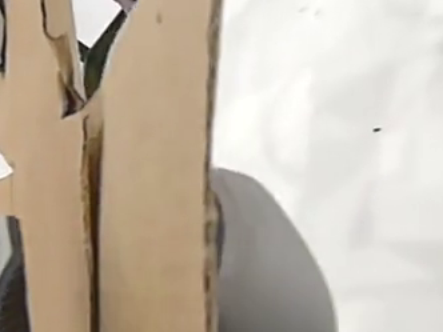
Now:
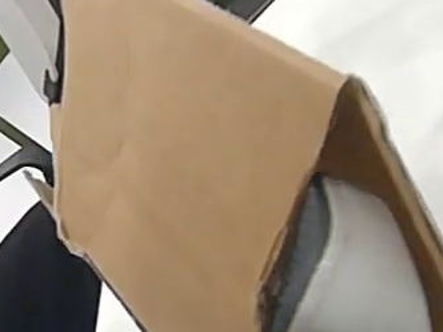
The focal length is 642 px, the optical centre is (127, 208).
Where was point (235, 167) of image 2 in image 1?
moved
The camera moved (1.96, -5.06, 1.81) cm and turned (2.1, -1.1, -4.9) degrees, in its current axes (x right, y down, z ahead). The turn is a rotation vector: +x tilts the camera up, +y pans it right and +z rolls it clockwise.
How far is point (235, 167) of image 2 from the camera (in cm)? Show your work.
In image 1: it moved, so can't triangulate
Estimated depth ≈ 10.7 cm
